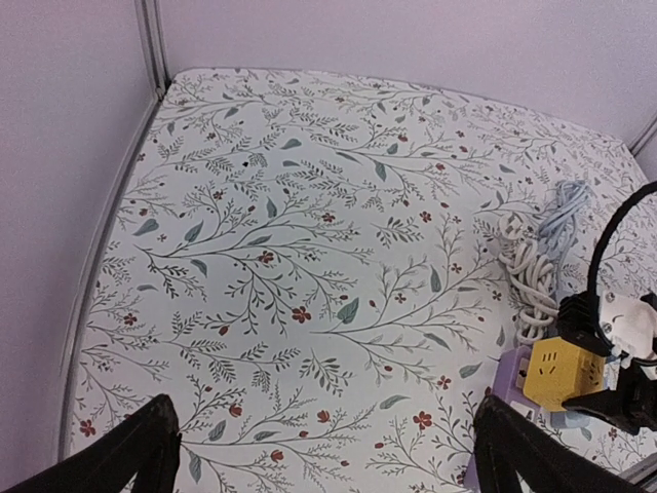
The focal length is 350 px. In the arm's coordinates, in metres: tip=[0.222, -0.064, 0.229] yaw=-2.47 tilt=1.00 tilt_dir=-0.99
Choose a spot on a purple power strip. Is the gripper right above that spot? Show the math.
Purple power strip: pixel (514, 362)
Where the gripper would land: (292, 431)
Error right in the picture ≈ 0.224 m
Error up in the picture ≈ 0.055 m
Picture right, in the arm's axes = (cos(yaw), sin(yaw)) = (cos(-2.47), sin(-2.47)) = (-0.783, -0.622)
Picture up, in the arm's axes = (-sin(yaw), cos(yaw)) = (0.622, -0.783)
Move = error right × picture right + error up × picture up = 0.224 × (-0.783, -0.622) + 0.055 × (0.622, -0.783) = (-0.141, -0.182) m
New position = tip + move = (0.222, -0.064) + (-0.141, -0.182) = (0.081, -0.246) m
Length of the move = √((-0.141)² + (-0.182)²) = 0.230 m
Lined up (within 0.02 m)? 0.230 ≥ 0.02, so no
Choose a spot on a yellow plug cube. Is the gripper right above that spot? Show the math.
Yellow plug cube: pixel (565, 372)
Where the gripper would land: (292, 431)
Error right in the picture ≈ 0.231 m
Error up in the picture ≈ 0.027 m
Picture right, in the arm's axes = (cos(yaw), sin(yaw)) = (cos(-2.47), sin(-2.47)) = (-0.783, -0.622)
Picture up, in the arm's axes = (-sin(yaw), cos(yaw)) = (0.622, -0.783)
Move = error right × picture right + error up × picture up = 0.231 × (-0.783, -0.622) + 0.027 × (0.622, -0.783) = (-0.164, -0.165) m
New position = tip + move = (0.222, -0.064) + (-0.164, -0.165) = (0.058, -0.229) m
Length of the move = √((-0.164)² + (-0.165)²) = 0.233 m
Lined up (within 0.02 m)? 0.233 ≥ 0.02, so no
